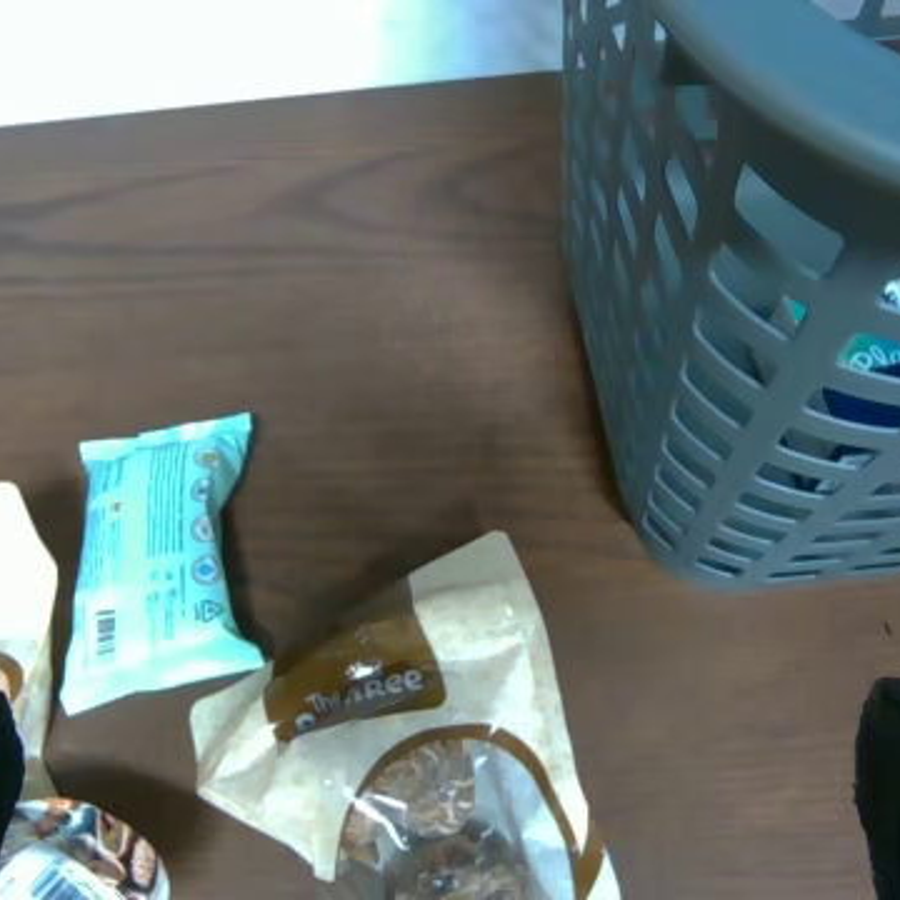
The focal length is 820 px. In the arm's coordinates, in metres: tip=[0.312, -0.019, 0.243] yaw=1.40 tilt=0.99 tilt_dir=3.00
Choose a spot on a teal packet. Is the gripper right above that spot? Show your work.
Teal packet: pixel (158, 638)
Spot straight below the gripper: (427, 863)
Error right in the picture ~ -0.110 m
Error up in the picture ~ 0.084 m
Picture right, in the arm's axes = (cos(yaw), sin(yaw)) = (cos(1.40), sin(1.40)) = (0.170, 0.985)
Picture up, in the arm's axes = (-sin(yaw), cos(yaw)) = (-0.985, 0.170)
Move = error right * picture right + error up * picture up = -0.110 * (0.170, 0.985) + 0.084 * (-0.985, 0.170) = (-0.101, -0.094) m
New position = tip + move = (0.312, -0.019) + (-0.101, -0.094) = (0.211, -0.113) m
Distance to move = sqrt((-0.101)**2 + (-0.094)**2) = 0.138 m
Lined up (within 0.02 m)? 0.138 >= 0.02, so no
